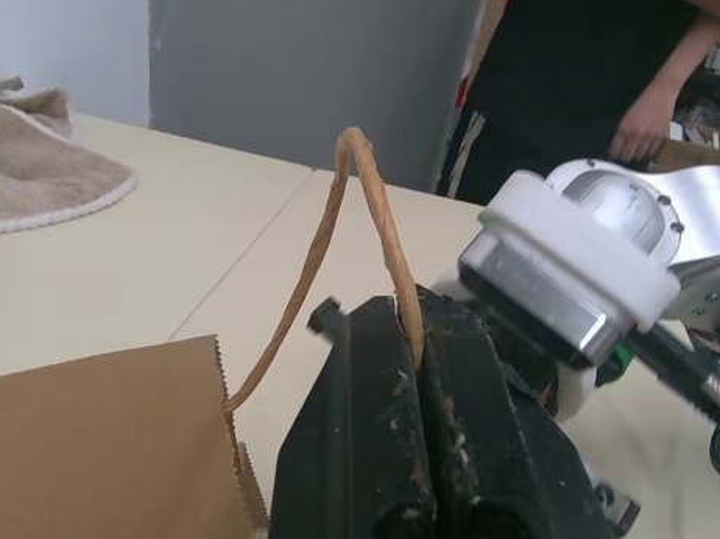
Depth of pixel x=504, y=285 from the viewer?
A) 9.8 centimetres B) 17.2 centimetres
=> B) 17.2 centimetres
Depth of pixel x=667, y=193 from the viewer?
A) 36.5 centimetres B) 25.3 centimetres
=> B) 25.3 centimetres
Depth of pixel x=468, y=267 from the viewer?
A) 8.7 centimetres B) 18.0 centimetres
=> B) 18.0 centimetres
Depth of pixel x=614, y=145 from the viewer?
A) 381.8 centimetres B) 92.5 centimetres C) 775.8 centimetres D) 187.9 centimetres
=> B) 92.5 centimetres
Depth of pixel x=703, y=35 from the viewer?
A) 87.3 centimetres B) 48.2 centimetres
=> A) 87.3 centimetres
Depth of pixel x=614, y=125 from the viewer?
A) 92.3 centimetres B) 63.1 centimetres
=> A) 92.3 centimetres
